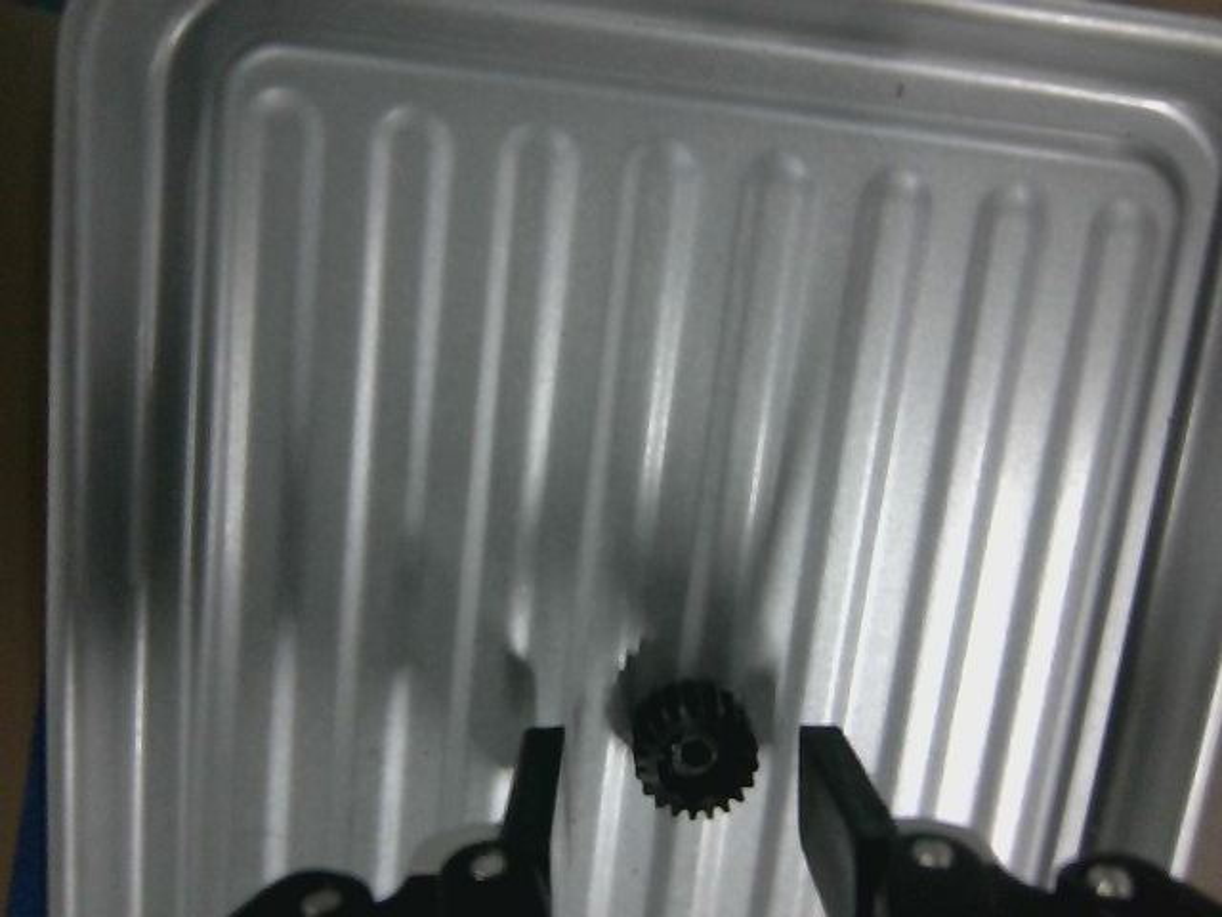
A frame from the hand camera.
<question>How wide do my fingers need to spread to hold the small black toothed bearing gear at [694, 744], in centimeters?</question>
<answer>Roughly 2.1 cm.</answer>
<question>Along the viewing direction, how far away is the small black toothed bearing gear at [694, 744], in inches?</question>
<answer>Roughly 6.0 in.</answer>
